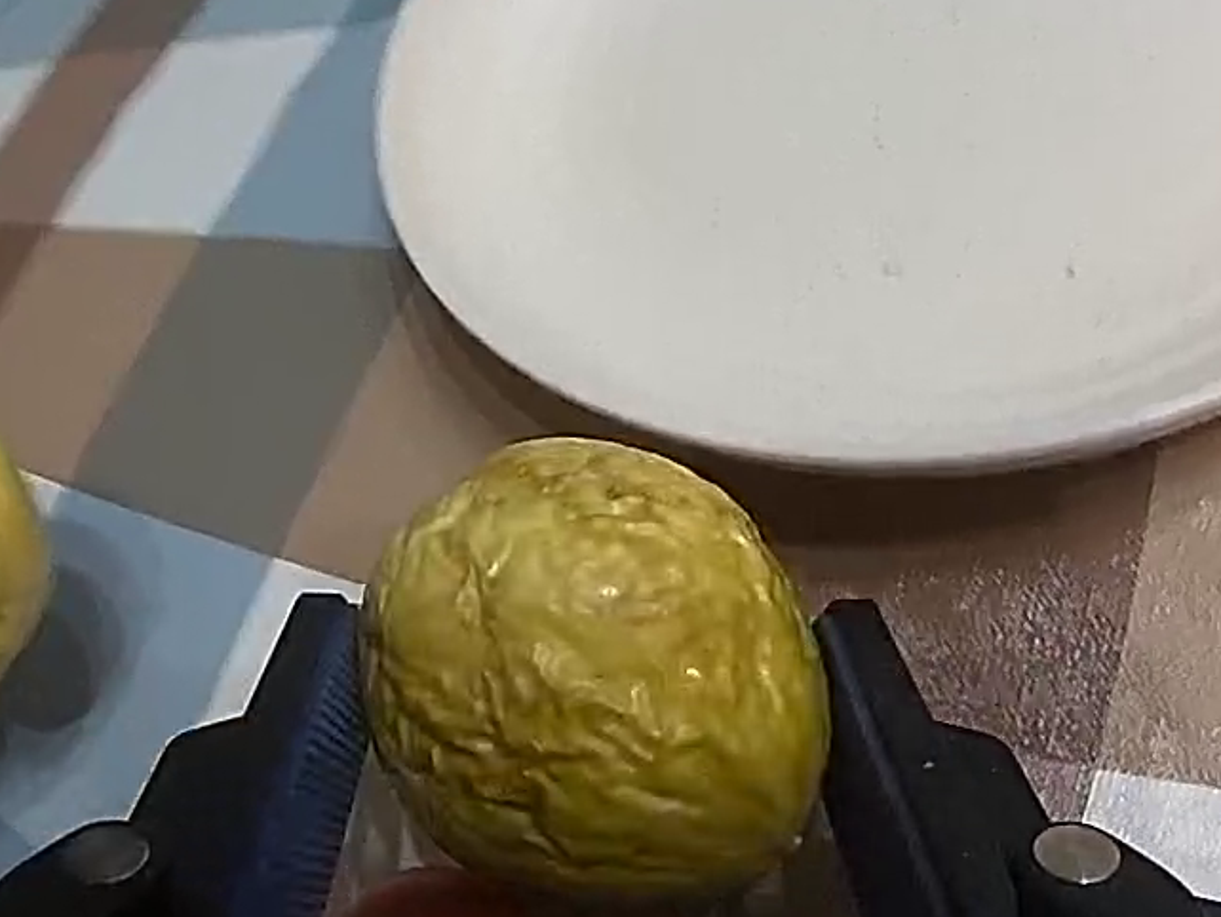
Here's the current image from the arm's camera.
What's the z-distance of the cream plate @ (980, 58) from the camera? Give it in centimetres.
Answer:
~18.4cm
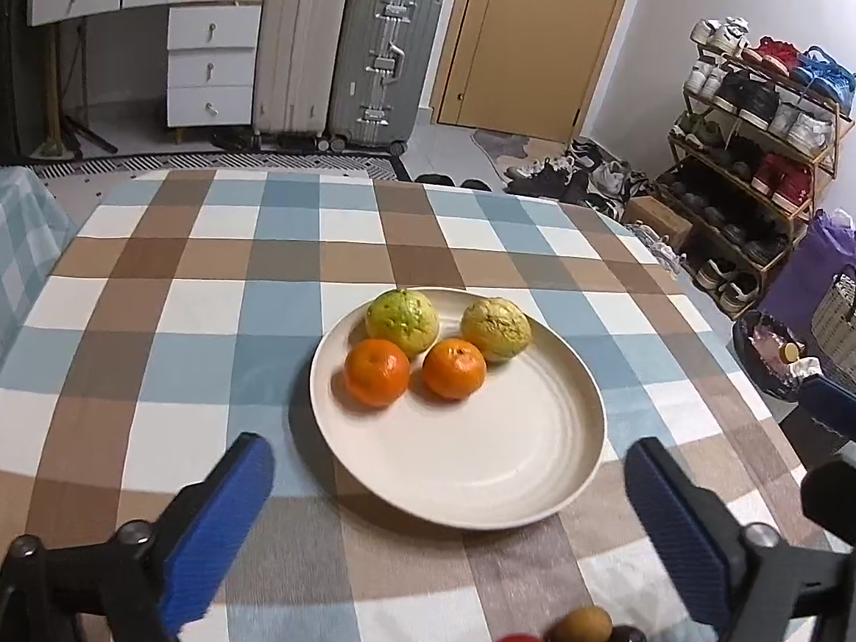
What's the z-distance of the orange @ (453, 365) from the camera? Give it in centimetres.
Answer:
~28.9cm
